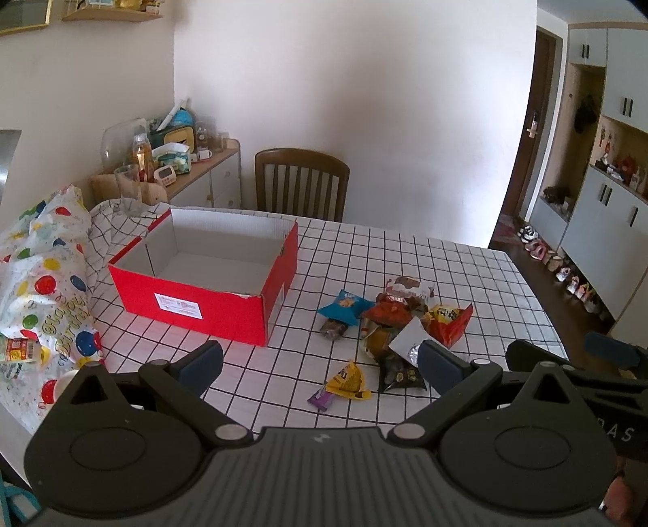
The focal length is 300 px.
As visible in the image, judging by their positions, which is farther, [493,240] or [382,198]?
[493,240]

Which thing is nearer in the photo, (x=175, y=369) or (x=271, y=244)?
(x=175, y=369)

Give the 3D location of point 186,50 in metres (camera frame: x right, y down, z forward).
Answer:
(-0.609, -0.997, 1.002)

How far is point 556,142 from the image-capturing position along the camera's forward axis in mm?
2070

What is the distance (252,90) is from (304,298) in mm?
1048

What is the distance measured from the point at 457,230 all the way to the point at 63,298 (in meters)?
1.505

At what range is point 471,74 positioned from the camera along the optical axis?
36.77 inches

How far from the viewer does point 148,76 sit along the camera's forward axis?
913mm

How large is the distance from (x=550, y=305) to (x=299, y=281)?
2069 millimetres

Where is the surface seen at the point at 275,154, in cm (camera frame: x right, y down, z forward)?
(-19.6, -50.5, 124.7)

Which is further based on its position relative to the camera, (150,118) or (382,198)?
(382,198)

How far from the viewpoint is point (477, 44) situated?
844 millimetres

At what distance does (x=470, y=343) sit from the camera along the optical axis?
1.501 feet

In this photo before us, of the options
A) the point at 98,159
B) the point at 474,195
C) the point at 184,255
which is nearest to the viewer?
the point at 184,255

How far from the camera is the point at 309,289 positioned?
0.549 meters

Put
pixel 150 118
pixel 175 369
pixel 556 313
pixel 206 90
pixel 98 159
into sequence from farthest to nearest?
1. pixel 556 313
2. pixel 206 90
3. pixel 150 118
4. pixel 98 159
5. pixel 175 369

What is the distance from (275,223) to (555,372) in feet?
1.687

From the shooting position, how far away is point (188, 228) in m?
0.575

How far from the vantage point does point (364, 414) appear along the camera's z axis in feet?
1.164

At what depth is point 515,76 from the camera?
2.891ft

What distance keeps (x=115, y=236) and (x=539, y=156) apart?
331.5 centimetres

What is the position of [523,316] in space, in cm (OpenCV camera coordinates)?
(41.7, 9.4, 51.5)

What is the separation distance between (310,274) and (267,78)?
97.6 cm
